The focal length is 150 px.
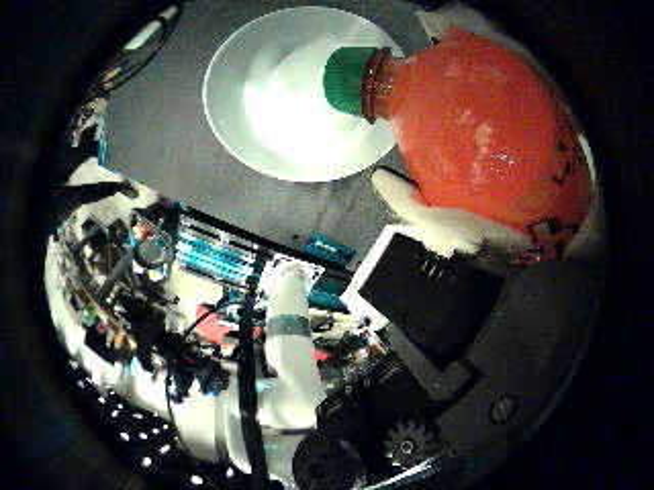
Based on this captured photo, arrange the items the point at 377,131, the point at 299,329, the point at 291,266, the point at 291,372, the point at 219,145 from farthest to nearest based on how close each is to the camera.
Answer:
the point at 291,266 → the point at 299,329 → the point at 291,372 → the point at 219,145 → the point at 377,131

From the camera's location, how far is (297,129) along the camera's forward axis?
15.7cm

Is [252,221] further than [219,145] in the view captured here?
Yes

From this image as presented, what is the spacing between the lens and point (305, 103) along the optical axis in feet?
0.470

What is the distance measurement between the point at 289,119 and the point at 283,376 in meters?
0.349

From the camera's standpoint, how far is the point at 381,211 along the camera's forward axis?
0.236 metres

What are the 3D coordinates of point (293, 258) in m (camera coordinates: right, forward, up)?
(-0.070, 0.357, -0.036)

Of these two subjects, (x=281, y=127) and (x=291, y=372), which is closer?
(x=281, y=127)

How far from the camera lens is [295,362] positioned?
8.27 inches

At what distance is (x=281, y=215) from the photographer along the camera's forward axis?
22.2 cm

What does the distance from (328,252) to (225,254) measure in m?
0.245

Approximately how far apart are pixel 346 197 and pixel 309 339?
0.255 metres

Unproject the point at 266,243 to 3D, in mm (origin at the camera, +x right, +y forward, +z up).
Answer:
(-127, 339, -4)

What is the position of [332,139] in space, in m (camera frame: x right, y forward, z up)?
(0.009, 0.155, 0.114)

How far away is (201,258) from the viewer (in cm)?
32.5

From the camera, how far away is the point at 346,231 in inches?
9.77

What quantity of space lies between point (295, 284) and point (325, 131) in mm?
299

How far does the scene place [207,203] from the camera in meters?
0.196

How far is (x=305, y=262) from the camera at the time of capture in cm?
36.2

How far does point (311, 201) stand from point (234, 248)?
0.224m

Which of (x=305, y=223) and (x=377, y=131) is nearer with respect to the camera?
(x=377, y=131)

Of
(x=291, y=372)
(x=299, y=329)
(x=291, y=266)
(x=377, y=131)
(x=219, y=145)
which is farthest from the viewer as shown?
(x=291, y=266)

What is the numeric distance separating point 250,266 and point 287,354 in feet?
0.731
